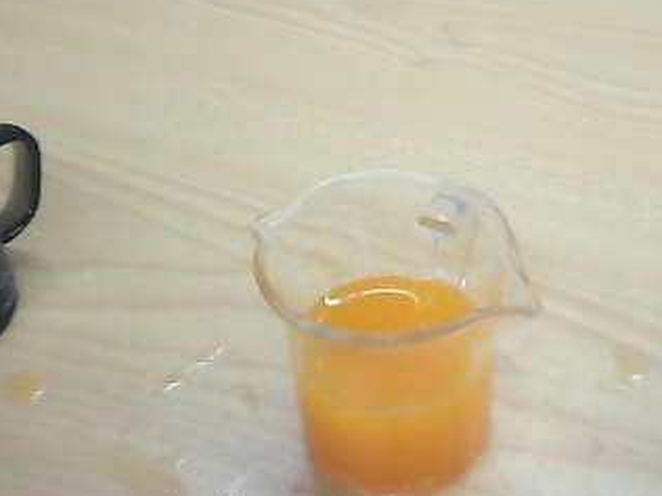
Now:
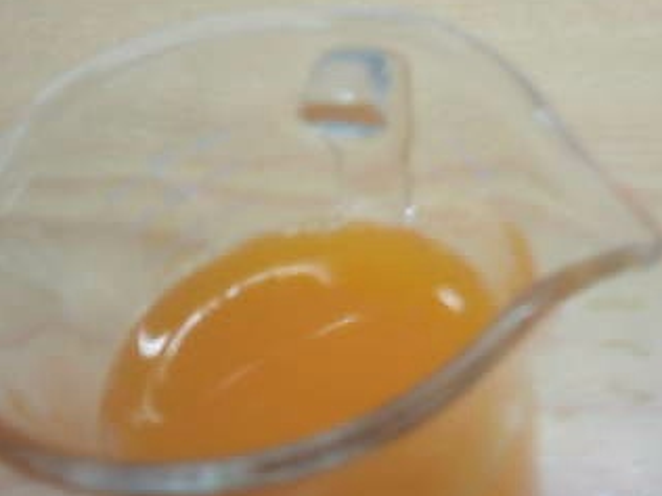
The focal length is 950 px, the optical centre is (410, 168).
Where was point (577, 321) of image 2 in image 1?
[539, 365]
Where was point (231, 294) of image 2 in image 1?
[367, 293]
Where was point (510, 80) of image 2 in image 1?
[554, 226]
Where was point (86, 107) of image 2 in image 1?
[309, 181]
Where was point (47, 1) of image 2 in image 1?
[299, 108]
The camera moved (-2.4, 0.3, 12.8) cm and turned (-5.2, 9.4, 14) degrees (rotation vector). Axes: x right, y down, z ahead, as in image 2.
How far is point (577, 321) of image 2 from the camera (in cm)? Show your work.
Same point in image 1: (539, 365)
Lens distortion: small
Corrected for the turn = (539, 365) rotated by (5.2, -9.4, -14) degrees = (415, 258)
Shift in x = 415 - 577 = -162 px
Pixels from centre = 415 - 410 = 5 px
Depth = (focal length × move right - pixels from centre × move ahead) / shift = (950 × (-2.4) - 5 × 12.8) / (-162) = (-2280 - 64) / (-162) = -2344 / (-162) = 14.5 cm
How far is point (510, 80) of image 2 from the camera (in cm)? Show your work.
Same point in image 1: (554, 226)
Lens distortion: small
Corrected for the turn = (554, 226) rotated by (5.2, -9.4, -14) degrees = (398, 123)
Shift in x = 398 - 510 = -112 px
Pixels from centre = 398 - 410 = -12 px
Depth = (focal length × move right - pixels from centre × move ahead) / shift = (950 × (-2.4) - (-12) × 12.8) / (-112) = (-2280 - (-153.6)) / (-112) = -2126.4 / (-112) = 19.0 cm
